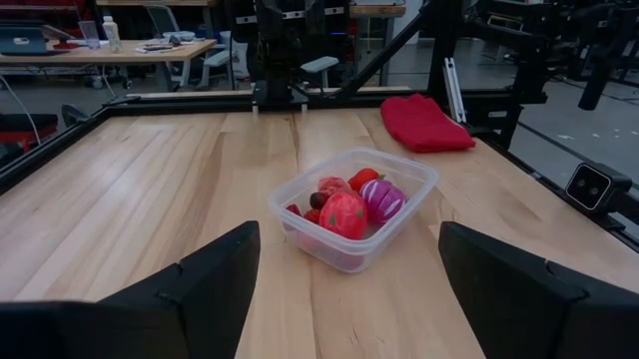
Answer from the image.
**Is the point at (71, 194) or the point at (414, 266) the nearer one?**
The point at (414, 266)

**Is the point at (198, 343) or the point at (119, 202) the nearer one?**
The point at (198, 343)

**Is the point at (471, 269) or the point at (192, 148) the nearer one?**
The point at (471, 269)

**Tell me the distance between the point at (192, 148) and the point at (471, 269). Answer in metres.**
0.540 m

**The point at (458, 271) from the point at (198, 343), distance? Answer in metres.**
0.072 m

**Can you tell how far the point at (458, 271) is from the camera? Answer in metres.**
0.095 m

